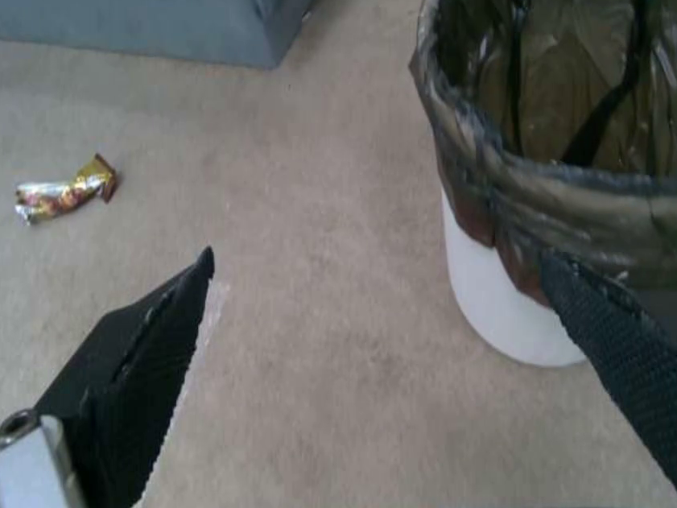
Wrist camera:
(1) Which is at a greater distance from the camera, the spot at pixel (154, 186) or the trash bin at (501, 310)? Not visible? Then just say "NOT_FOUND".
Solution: The spot at pixel (154, 186).
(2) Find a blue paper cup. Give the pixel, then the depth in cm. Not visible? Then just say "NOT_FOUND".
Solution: NOT_FOUND
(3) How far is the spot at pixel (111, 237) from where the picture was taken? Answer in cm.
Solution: 67.3 centimetres.
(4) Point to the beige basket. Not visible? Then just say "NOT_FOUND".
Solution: NOT_FOUND
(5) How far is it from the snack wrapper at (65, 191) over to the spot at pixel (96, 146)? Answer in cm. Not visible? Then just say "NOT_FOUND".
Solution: 9.9 centimetres.
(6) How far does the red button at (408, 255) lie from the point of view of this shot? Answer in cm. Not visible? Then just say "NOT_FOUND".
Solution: NOT_FOUND
